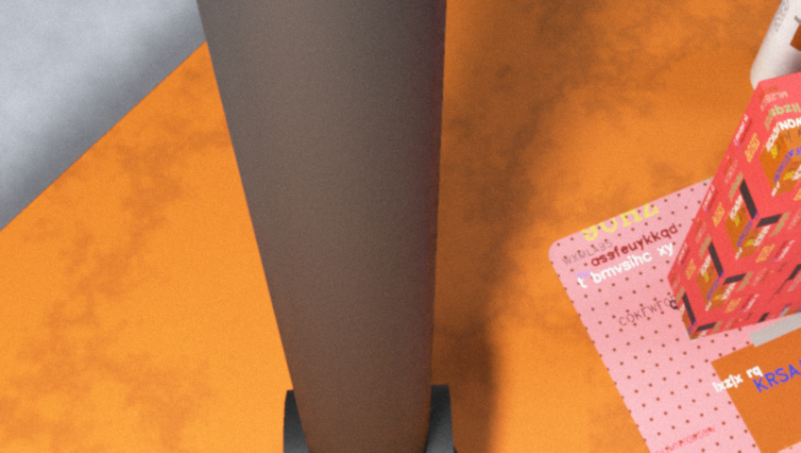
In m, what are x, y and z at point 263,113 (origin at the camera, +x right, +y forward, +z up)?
(-0.041, 0.390, 0.033)

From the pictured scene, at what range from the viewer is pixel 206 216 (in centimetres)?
101.8

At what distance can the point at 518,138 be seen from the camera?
104.4cm

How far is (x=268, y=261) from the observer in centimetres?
51.1

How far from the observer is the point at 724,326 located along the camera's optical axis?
3.153 feet

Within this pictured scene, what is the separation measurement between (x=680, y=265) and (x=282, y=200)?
56.8 centimetres

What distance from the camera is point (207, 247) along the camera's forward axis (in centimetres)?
100.7

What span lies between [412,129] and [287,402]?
0.434 metres

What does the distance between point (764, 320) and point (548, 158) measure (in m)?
0.206

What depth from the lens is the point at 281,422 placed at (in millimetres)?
949

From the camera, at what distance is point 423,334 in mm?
588

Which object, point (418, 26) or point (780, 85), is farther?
point (780, 85)

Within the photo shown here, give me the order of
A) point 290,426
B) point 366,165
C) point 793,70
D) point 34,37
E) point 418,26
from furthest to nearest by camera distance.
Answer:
point 34,37 → point 793,70 → point 290,426 → point 366,165 → point 418,26

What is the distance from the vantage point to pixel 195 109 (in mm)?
1057

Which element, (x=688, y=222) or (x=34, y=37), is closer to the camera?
(x=688, y=222)

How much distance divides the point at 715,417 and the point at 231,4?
69.2 centimetres

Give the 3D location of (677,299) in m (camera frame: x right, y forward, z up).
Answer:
(0.206, 0.979, -0.054)

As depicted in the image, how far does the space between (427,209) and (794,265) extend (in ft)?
1.551

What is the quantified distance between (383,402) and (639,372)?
38.4cm

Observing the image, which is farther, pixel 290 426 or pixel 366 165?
pixel 290 426

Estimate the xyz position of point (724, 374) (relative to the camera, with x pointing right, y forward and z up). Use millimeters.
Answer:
(237, 962, -108)

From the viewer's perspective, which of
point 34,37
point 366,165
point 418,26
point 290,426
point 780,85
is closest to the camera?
point 418,26

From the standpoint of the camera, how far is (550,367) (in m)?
0.965
